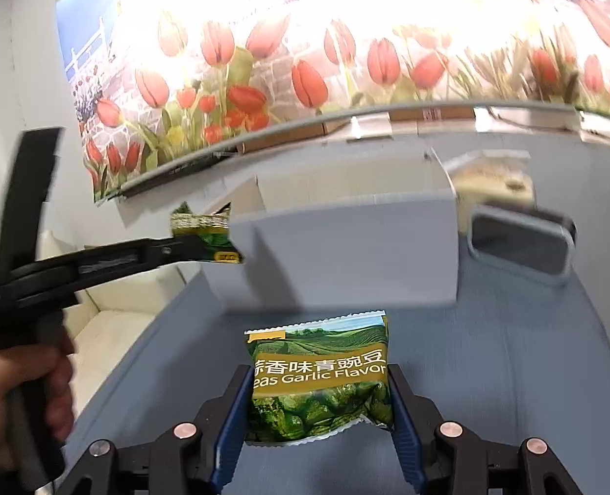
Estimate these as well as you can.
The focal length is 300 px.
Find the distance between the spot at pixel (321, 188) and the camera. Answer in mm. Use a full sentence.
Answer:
Seen from the camera, the spot at pixel (321, 188) lies at a depth of 476 mm.
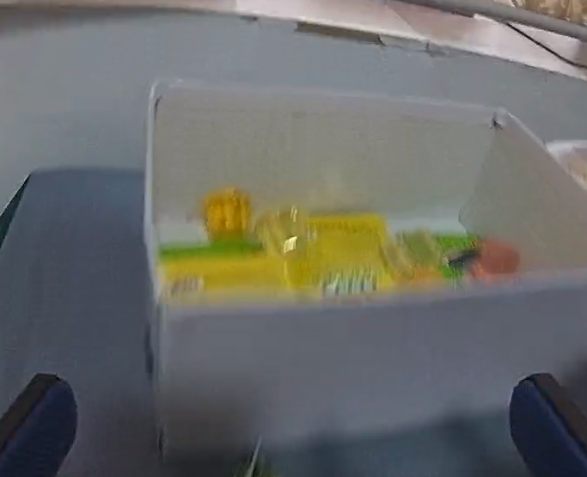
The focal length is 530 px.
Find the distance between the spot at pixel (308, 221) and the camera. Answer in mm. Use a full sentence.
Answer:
Seen from the camera, the spot at pixel (308, 221) lies at a depth of 415 mm.
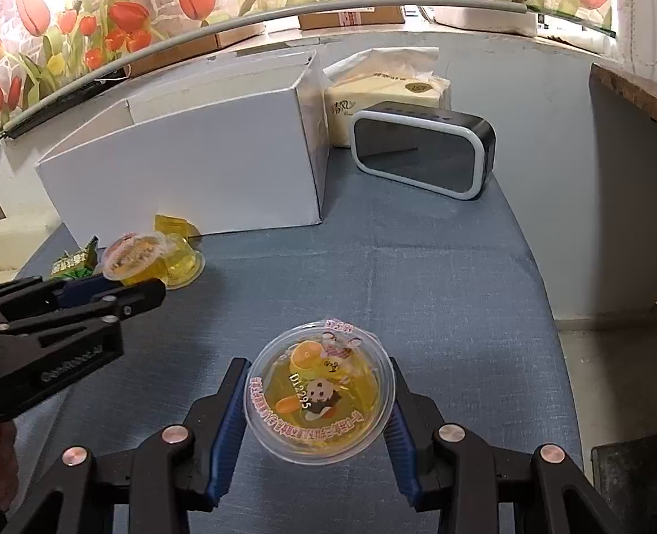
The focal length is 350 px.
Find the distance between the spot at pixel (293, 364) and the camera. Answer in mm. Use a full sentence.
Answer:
Seen from the camera, the spot at pixel (293, 364) lies at a depth of 105 mm.
